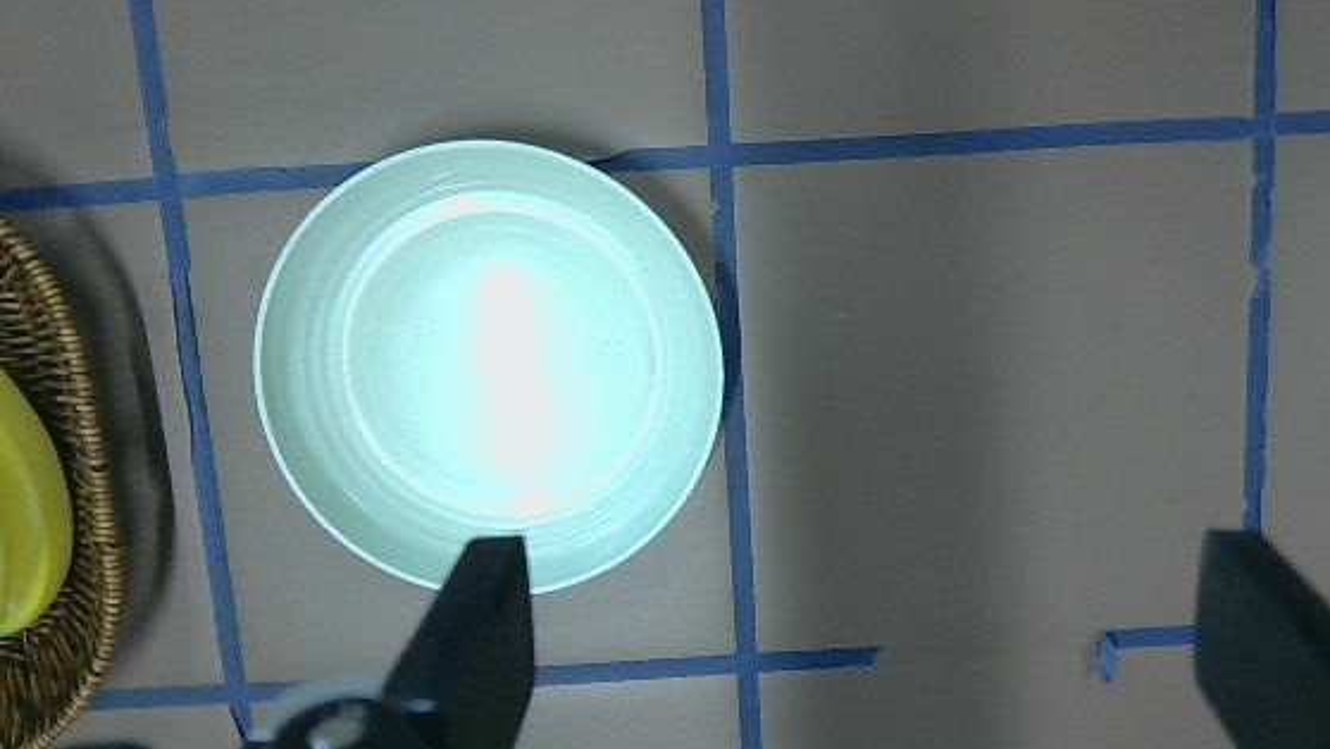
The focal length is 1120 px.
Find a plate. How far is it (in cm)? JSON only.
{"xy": [489, 339], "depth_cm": 48.8}
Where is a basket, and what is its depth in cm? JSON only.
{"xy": [56, 661], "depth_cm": 49.0}
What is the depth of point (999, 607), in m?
0.523
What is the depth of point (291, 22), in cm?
46.8
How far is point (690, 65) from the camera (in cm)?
47.6
